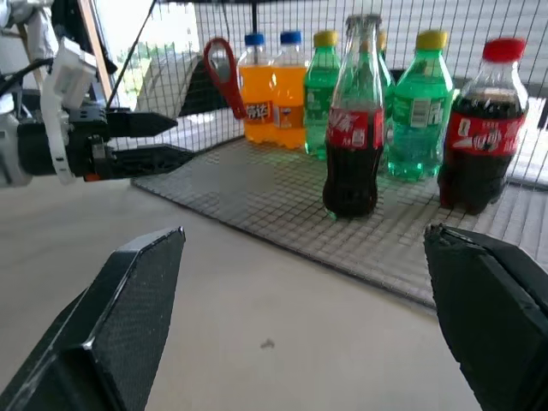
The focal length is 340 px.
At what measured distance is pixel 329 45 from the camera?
0.412 metres

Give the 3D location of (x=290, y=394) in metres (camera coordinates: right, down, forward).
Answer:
(0.011, 0.104, 0.185)

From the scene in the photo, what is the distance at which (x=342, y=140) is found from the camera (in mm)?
301

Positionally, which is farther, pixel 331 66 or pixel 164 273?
pixel 331 66

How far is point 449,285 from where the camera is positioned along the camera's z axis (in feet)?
0.280

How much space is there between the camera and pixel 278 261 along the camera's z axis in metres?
0.286

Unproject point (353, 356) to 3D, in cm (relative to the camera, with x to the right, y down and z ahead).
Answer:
(5.0, 9.1, 20.4)

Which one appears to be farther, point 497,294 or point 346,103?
point 346,103

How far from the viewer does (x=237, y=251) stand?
30.0 centimetres

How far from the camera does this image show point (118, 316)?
6.2cm

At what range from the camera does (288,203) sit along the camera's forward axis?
37.0 cm

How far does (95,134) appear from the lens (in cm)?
31.6

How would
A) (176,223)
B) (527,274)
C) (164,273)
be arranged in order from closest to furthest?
(527,274) < (164,273) < (176,223)

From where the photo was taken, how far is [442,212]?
1.106 feet

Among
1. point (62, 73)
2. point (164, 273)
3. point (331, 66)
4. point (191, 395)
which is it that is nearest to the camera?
point (164, 273)

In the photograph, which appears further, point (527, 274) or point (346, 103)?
point (346, 103)

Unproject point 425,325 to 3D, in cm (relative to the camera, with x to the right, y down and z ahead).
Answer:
(10.1, 7.9, 22.0)

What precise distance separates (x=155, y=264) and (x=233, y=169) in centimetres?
38.3

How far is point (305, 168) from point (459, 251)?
0.372m

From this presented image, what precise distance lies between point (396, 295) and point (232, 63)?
0.308m

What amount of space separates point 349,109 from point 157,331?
0.262 metres

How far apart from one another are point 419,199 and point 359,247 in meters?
0.115

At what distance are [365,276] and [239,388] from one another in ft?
0.416
